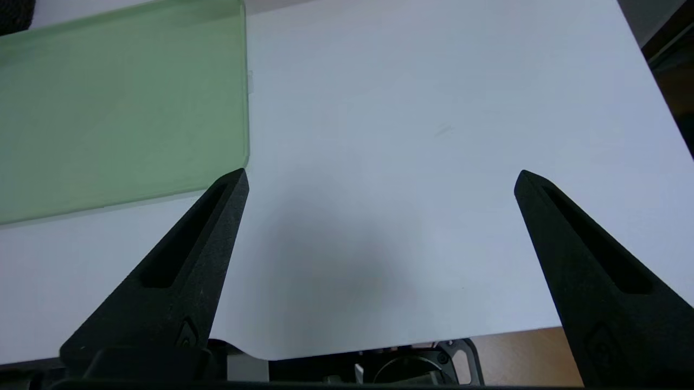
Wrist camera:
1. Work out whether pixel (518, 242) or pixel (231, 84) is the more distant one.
Pixel (231, 84)
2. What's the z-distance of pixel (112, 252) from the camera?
35.7 centimetres
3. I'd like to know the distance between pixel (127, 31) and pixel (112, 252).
28.4 centimetres
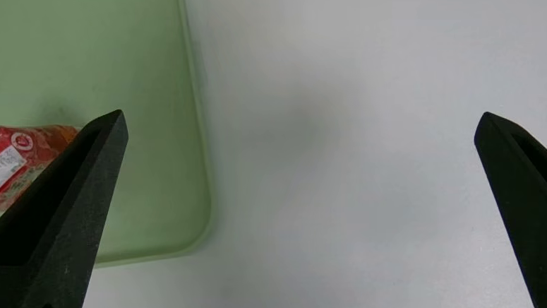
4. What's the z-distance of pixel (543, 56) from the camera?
27.8 centimetres
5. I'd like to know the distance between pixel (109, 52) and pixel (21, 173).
12.1 centimetres
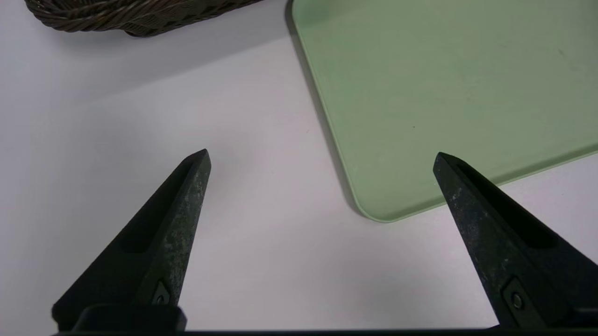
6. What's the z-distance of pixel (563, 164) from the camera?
32.0 centimetres
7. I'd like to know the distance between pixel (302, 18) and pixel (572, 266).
32.6 centimetres
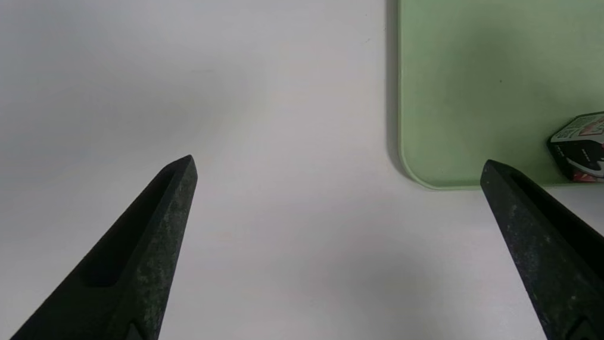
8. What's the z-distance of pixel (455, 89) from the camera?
30.8 centimetres
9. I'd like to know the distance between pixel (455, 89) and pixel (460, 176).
7.1 centimetres
